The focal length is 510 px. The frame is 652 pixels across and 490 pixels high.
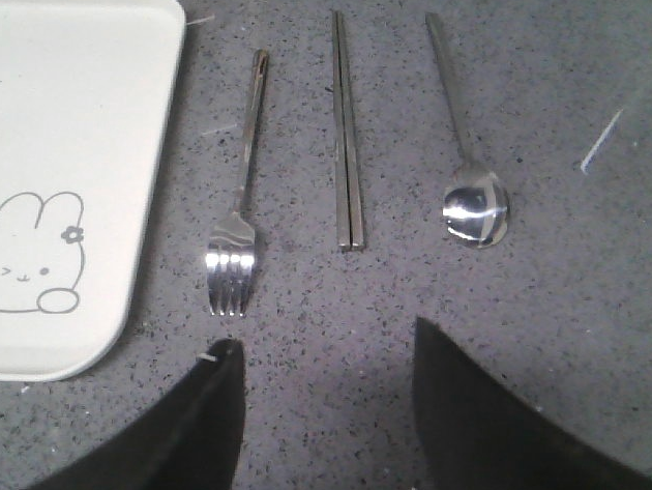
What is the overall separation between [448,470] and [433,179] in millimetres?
223

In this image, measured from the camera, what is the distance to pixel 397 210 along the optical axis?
28.8 cm

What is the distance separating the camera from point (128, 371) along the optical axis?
0.803ft

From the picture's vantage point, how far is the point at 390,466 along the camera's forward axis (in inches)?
8.98

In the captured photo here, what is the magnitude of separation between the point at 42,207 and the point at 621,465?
0.29 meters

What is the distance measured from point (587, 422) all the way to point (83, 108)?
0.33 meters

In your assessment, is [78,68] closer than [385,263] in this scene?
No

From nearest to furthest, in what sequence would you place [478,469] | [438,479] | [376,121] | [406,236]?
1. [478,469]
2. [438,479]
3. [406,236]
4. [376,121]

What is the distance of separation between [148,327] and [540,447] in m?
0.22

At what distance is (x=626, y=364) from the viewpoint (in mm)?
250

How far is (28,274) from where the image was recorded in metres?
0.27

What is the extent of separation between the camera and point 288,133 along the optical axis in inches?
12.28

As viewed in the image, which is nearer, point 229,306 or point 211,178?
point 229,306

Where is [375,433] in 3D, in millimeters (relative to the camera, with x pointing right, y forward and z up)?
(22, 234, -85)

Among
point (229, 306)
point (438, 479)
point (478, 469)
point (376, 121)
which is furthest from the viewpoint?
point (376, 121)

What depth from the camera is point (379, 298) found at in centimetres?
26.3

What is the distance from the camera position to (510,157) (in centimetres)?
30.6

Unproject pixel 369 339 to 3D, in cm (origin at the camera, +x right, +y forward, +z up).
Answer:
(2.2, 25.4, -4.7)

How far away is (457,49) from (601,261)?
0.555 ft

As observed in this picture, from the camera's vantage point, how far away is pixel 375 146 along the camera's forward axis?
308 mm

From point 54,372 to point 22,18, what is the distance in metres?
0.26

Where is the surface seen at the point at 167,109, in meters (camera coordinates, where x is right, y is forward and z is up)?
(-0.095, 0.302, 0.081)

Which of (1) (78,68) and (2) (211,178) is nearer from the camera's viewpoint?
(2) (211,178)
